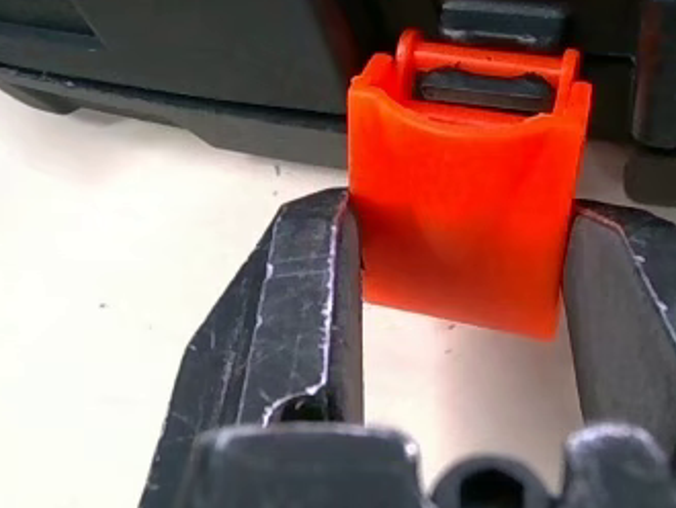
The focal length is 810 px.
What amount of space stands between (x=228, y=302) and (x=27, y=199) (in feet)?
0.368

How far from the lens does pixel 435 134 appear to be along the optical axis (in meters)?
0.093

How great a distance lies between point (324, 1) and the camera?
0.311 ft

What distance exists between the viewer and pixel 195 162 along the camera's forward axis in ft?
0.531

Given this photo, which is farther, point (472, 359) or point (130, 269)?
point (130, 269)

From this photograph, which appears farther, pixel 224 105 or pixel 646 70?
pixel 224 105

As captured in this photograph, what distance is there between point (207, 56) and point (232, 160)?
0.046m

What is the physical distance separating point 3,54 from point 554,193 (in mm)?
95

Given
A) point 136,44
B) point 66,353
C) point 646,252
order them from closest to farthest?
point 646,252, point 136,44, point 66,353

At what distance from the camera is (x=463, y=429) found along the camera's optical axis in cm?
12.2

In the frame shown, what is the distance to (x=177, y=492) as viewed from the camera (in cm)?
6.6

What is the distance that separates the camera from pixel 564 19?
9.7 cm

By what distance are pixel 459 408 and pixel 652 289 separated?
55 mm

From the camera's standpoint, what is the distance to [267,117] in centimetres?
12.8

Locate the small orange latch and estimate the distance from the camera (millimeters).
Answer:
[470,195], 95 millimeters

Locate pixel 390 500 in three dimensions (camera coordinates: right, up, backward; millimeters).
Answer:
(4, -17, -56)

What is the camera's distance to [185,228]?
0.516ft

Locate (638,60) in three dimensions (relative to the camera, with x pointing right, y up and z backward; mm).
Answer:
(35, 23, -91)
